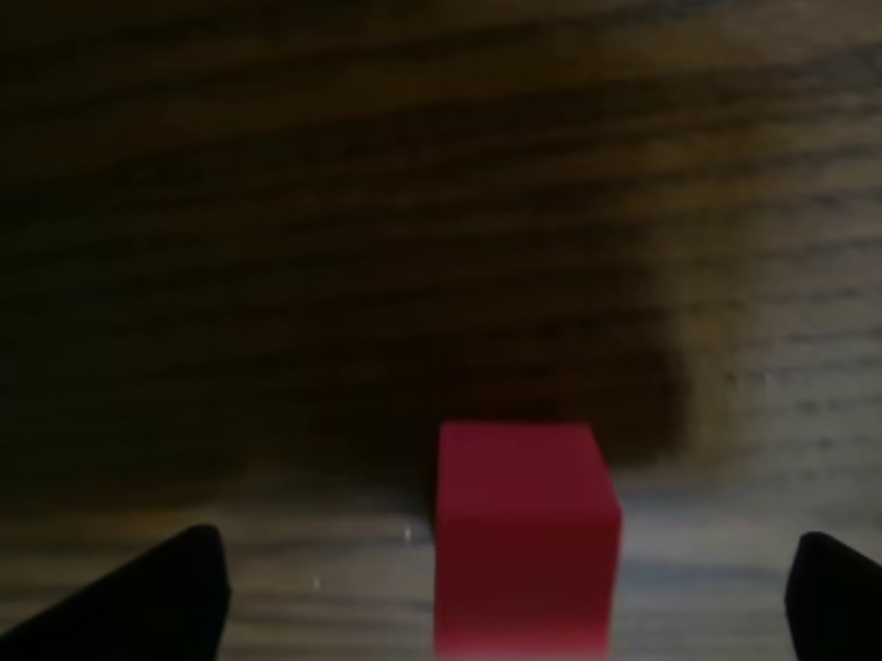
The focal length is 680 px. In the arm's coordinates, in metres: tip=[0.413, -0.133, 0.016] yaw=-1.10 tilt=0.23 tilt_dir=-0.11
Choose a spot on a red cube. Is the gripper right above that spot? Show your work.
Red cube: at (528, 505)
Spot straight below the gripper: (499, 572)
Error right in the image: about 0.005 m
Error up in the image: about 0.011 m
Image right, in the arm's axes = (cos(yaw), sin(yaw)) = (cos(-1.10), sin(-1.10)) = (0.454, -0.891)
Image up, in the arm's axes = (-sin(yaw), cos(yaw)) = (0.891, 0.454)
Move = error right * image right + error up * image up = 0.005 * (0.454, -0.891) + 0.011 * (0.891, 0.454) = (0.012, 0.001) m
New position = tip + move = (0.413, -0.133) + (0.012, 0.001) = (0.425, -0.132) m
Distance to move = sqrt(0.012^2 + 0.001^2) = 0.012 m
Lined up (within 0.02 m)? 0.012 < 0.02, so yes
